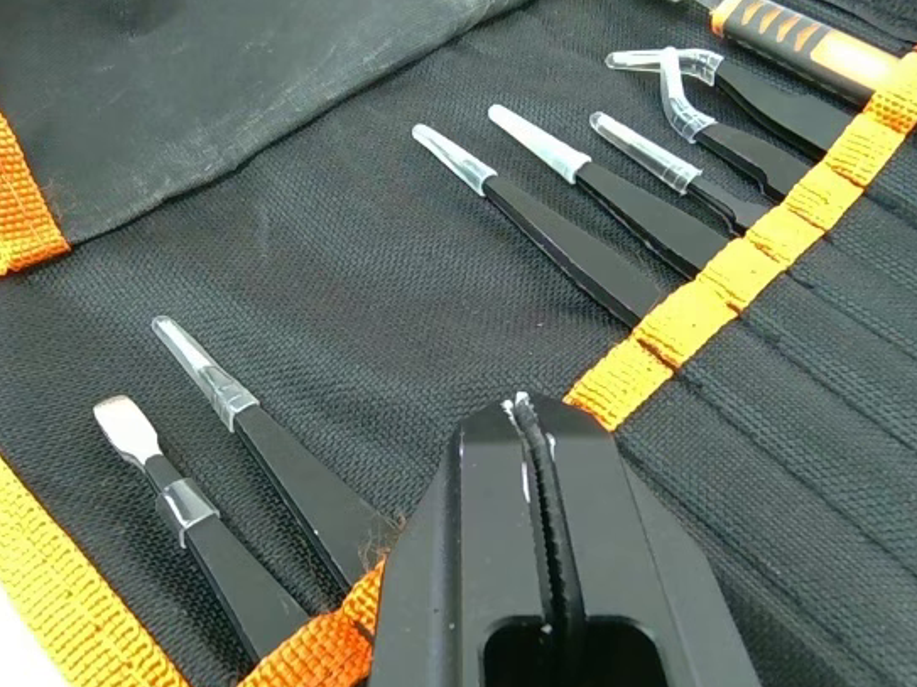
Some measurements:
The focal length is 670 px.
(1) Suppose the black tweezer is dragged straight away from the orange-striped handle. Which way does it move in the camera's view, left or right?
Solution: left
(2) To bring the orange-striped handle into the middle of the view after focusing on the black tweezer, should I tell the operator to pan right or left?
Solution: right
